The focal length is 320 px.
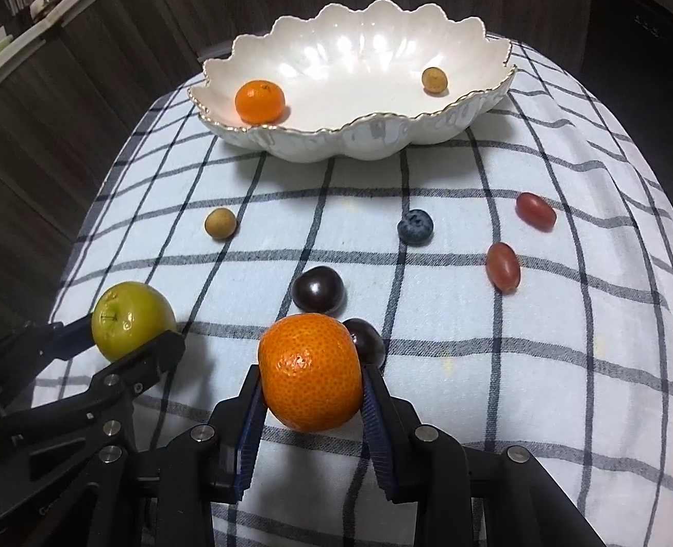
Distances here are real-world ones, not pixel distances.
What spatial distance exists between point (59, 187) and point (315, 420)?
0.951 metres

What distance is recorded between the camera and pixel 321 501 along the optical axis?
0.414ft

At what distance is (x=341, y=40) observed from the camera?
30.5 cm

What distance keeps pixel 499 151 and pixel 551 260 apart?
0.327 ft

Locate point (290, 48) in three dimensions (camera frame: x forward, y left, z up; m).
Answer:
(0.303, 0.049, 0.267)

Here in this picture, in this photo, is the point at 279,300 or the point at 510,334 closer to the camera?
the point at 510,334

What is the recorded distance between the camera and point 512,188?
0.642 ft

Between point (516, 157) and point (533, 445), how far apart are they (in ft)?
0.655

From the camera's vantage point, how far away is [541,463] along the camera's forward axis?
0.113 meters

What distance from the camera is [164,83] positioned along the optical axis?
0.702 m

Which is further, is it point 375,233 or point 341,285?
point 375,233

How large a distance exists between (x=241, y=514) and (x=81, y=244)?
11.84 inches

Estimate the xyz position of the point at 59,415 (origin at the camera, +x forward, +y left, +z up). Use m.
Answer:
(0.073, 0.100, -0.051)

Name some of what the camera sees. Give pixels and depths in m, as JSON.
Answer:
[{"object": "blueberry", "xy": [416, 227], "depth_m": 0.182}, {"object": "scalloped white bowl", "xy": [360, 139], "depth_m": 0.171}, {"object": "green apple", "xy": [129, 319], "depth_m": 0.129}, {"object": "longan", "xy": [220, 222], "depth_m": 0.210}, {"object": "dark cherry", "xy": [368, 340], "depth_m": 0.146}, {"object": "mandarin", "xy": [309, 371], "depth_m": 0.095}]

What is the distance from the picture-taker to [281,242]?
8.25 inches

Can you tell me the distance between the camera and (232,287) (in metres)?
0.199

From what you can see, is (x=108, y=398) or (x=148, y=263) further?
(x=148, y=263)

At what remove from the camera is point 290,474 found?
0.136m
